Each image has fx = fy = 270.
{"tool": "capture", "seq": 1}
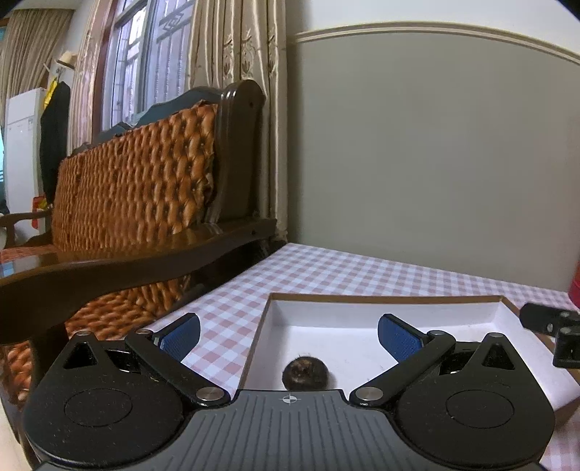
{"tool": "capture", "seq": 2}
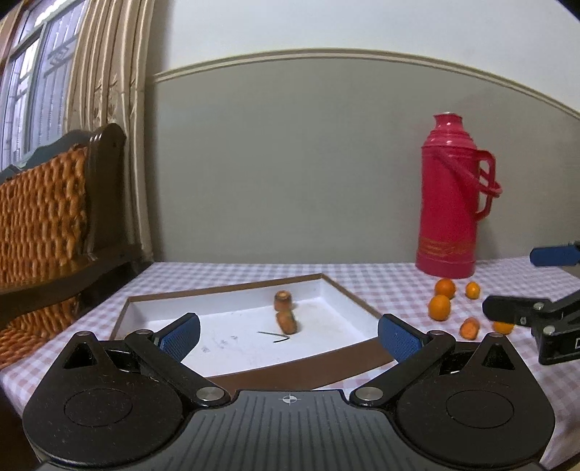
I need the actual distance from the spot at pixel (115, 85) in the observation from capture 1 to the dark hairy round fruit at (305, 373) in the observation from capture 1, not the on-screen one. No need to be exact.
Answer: Close to 204 centimetres.
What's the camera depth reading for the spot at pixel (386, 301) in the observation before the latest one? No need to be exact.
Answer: I'd estimate 31 centimetres.
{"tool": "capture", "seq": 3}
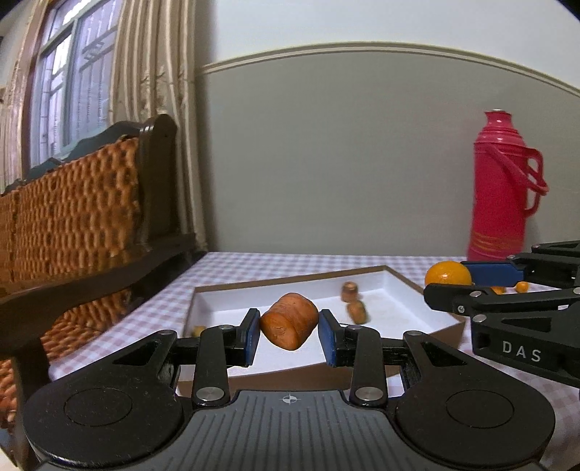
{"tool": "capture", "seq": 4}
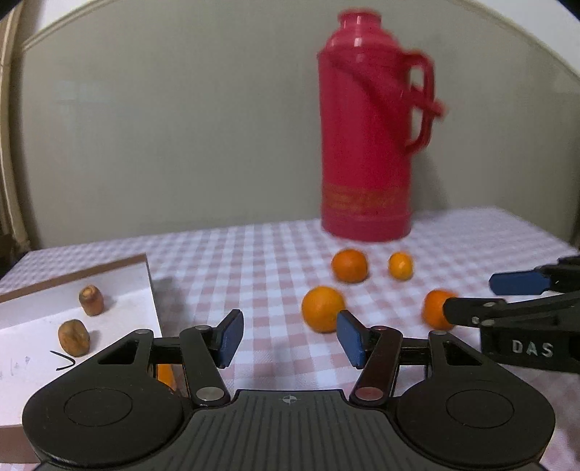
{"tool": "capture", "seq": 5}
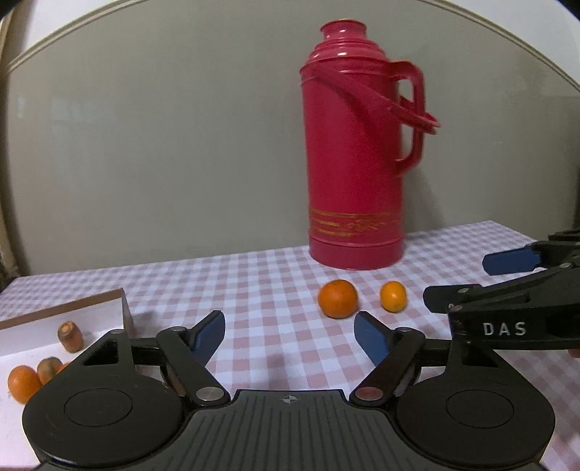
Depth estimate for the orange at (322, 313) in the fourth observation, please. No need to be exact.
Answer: Somewhere near 21 centimetres.
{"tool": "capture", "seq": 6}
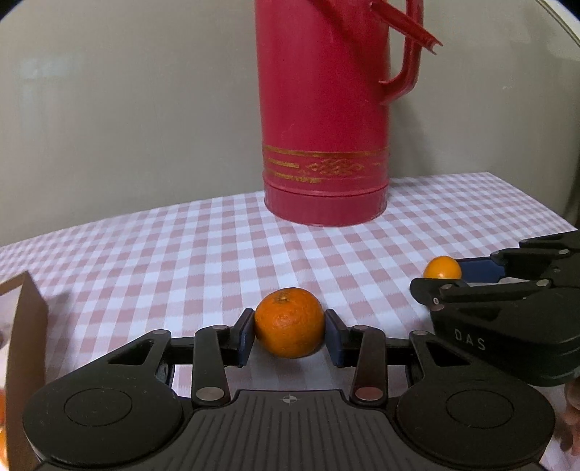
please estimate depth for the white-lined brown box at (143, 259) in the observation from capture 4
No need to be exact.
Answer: 28 centimetres or so.
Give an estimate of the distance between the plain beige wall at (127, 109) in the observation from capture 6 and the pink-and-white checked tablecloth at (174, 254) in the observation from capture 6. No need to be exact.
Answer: It comes to 24 centimetres.
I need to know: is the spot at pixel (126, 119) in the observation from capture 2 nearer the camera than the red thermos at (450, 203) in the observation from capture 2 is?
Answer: Nope
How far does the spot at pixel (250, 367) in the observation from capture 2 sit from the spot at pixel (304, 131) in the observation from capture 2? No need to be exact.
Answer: It's about 55 centimetres.
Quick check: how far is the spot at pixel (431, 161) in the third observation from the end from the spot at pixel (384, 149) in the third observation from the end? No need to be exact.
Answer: Straight line: 25 centimetres.
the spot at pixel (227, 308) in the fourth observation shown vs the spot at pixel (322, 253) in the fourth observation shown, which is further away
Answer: The spot at pixel (322, 253) in the fourth observation shown is deeper.
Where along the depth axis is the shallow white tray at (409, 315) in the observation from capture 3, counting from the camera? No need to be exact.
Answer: Its depth is about 38 centimetres.
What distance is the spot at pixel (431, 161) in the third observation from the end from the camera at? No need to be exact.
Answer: Roughly 50 centimetres.
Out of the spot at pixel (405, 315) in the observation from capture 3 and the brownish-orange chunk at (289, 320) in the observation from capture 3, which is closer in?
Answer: The closer one is the brownish-orange chunk at (289, 320) in the observation from capture 3.
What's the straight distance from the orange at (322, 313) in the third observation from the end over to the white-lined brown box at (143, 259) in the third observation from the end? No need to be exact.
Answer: The distance is about 21 centimetres.
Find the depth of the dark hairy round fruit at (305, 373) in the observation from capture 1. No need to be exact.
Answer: The dark hairy round fruit at (305, 373) in the observation from capture 1 sits about 22 centimetres away.
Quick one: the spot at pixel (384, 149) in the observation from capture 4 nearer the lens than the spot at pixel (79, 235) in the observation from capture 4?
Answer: Yep
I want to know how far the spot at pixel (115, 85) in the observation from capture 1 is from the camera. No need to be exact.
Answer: Roughly 131 centimetres.
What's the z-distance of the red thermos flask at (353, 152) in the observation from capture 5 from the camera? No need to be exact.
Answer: 32 centimetres from the camera.
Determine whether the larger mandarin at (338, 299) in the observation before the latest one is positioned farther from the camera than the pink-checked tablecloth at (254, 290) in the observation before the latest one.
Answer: Nope
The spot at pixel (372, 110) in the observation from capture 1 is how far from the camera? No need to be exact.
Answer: Somewhere near 53 centimetres.
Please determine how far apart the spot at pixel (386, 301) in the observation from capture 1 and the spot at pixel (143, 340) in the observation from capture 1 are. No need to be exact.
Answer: I'd say 28 centimetres.
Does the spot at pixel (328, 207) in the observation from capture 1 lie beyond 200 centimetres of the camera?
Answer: Nope
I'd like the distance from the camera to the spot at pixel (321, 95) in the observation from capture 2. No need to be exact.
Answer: Close to 60 centimetres.
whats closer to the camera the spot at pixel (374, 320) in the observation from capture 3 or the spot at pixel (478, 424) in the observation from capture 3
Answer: The closer one is the spot at pixel (478, 424) in the observation from capture 3.
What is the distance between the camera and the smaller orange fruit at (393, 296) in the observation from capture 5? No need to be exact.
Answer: About 26 centimetres.
